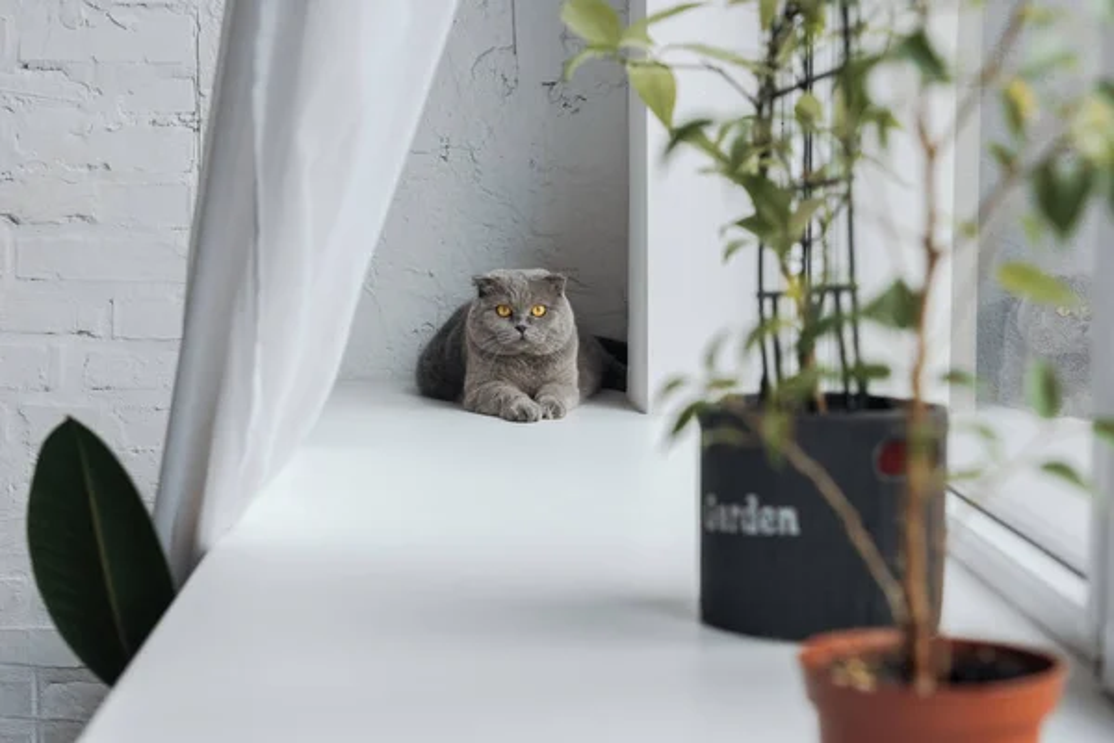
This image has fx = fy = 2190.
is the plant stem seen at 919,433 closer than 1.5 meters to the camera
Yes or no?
yes

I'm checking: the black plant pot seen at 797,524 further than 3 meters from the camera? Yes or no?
no

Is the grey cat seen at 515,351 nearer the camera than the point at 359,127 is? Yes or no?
no

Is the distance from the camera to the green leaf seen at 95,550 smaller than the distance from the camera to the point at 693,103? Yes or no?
yes

